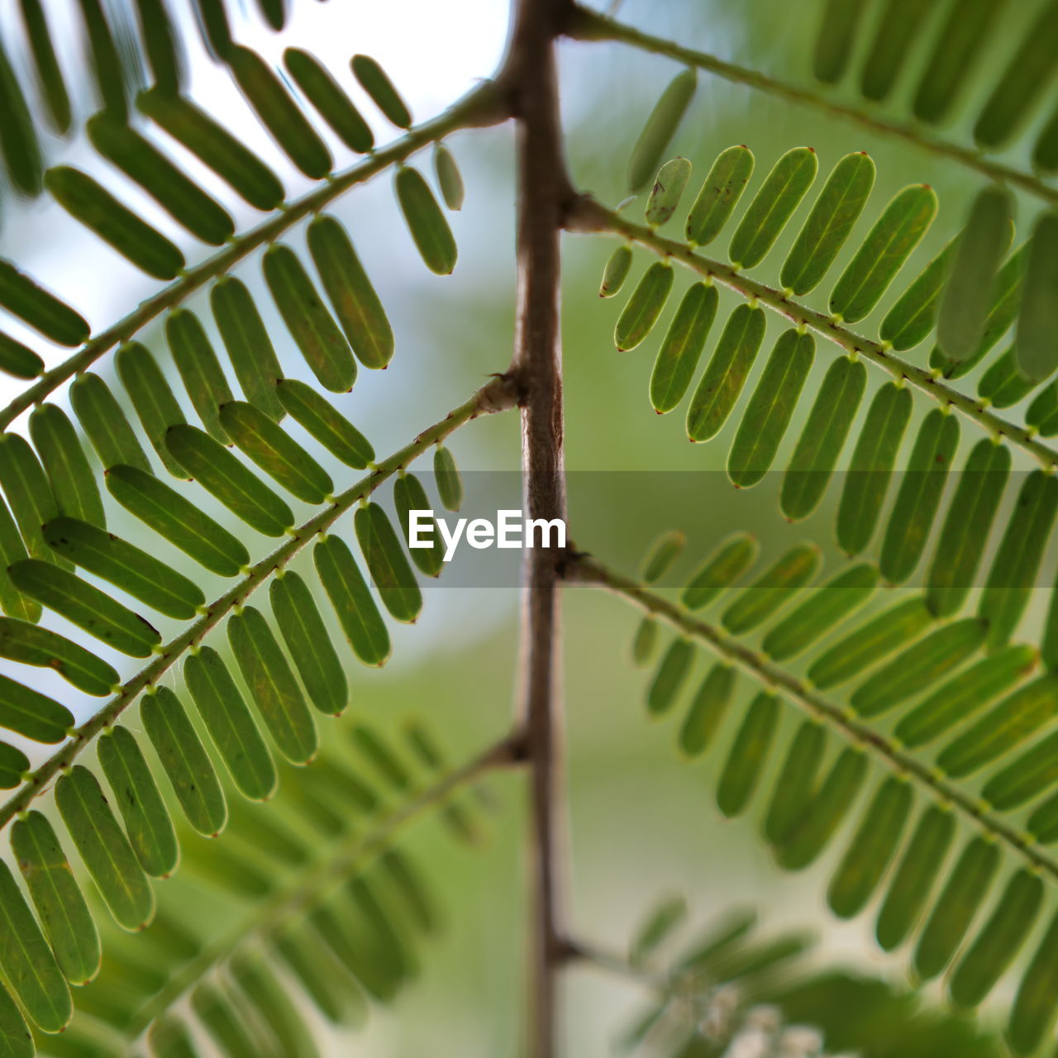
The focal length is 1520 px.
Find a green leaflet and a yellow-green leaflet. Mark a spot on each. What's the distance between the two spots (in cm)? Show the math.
Green leaflet: pixel (918, 495), depth ~ 10.8 cm
Yellow-green leaflet: pixel (55, 896), depth ~ 10.3 cm
Offset across the image ~ 6.6 cm
Depth offset = 10.8 - 10.3 = 0.5 cm
Straight-line distance = sqrt(offset across the image**2 + depth offset**2) = sqrt(6.6**2 + 0.5**2) = 6.6 cm
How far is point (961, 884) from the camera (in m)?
0.115
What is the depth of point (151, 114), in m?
0.099
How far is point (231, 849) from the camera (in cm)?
14.3
